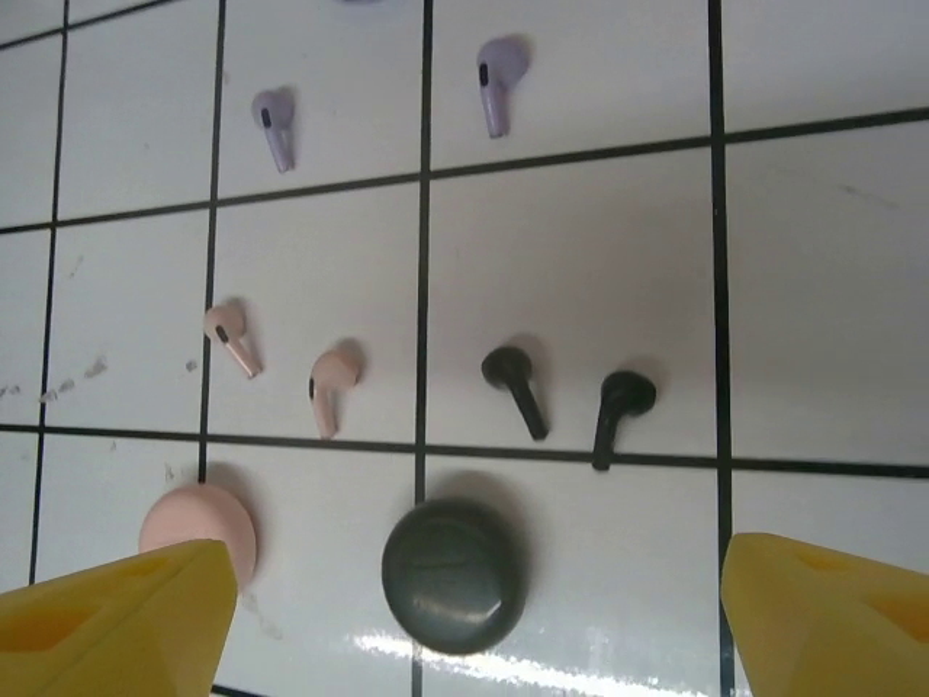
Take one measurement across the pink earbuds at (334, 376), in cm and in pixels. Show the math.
Real size ≈ 2.8 cm
Endpoints: (315, 421), (345, 351)
Size in pixels = √((345 − 315)² + (421 − 351)²) = 76 px
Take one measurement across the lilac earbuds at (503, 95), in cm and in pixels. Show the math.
Real size ≈ 3.5 cm
Endpoints: (503, 37), (503, 134)
Size in pixels = 134 − 37 = 97 px
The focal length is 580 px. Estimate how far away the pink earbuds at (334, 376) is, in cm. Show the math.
Distance = focal length × real size / size in pixels = 580 × 2.8 / 76 = 21.4 cm
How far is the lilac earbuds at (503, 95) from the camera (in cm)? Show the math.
Distance = focal length × real size / size in pixels = 580 × 3.5 / 97 = 20.9 cm
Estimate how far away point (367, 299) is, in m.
0.216
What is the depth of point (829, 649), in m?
0.067
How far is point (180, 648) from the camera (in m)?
0.078
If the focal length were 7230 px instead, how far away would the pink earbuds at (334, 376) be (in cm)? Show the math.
Distance = focal length × real size / size in pixels = 7230 × 2.8 / 76 = 266.4 cm
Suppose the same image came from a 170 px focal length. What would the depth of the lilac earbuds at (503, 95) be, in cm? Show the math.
Distance = focal length × real size / size in pixels = 170 × 3.5 / 97 = 6.1 cm
